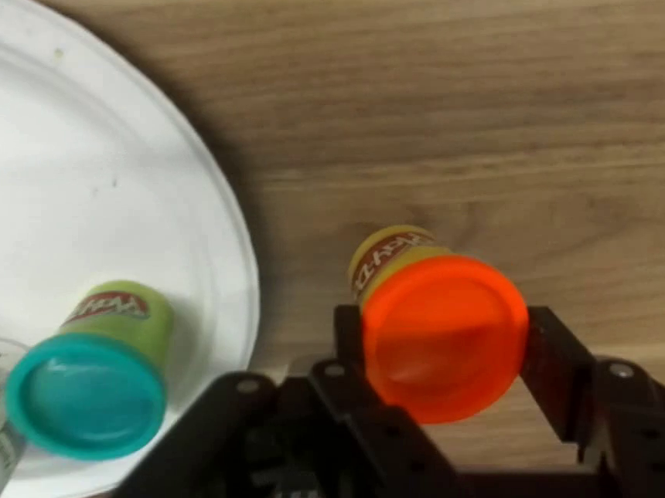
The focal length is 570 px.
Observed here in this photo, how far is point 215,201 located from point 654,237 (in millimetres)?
185

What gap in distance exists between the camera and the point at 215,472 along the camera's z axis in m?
0.092

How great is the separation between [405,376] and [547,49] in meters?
0.131

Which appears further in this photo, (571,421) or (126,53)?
(126,53)

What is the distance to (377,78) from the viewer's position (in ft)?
0.676

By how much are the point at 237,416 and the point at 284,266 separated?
0.132 metres

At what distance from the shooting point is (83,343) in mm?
180

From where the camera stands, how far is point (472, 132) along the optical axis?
8.56 inches

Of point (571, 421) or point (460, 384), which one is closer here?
point (571, 421)

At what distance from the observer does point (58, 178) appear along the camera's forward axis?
8.31 inches

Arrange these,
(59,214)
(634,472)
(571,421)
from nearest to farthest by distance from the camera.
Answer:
(634,472), (571,421), (59,214)

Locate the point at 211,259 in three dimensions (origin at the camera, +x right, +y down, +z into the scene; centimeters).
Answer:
(-4.4, 0.4, 20.9)

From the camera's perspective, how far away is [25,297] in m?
0.232

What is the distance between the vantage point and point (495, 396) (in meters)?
0.161

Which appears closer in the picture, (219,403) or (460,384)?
(219,403)

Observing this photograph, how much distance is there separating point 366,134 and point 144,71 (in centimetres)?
8.1

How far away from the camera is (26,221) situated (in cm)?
21.8

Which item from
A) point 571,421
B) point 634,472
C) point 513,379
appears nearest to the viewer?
point 634,472

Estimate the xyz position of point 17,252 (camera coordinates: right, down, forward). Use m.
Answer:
(-0.123, 0.001, 0.223)

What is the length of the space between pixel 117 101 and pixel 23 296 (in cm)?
10.1

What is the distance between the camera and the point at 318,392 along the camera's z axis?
0.382ft

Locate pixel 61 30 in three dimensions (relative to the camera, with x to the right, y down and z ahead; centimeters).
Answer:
(-8.1, -6.6, 17.3)
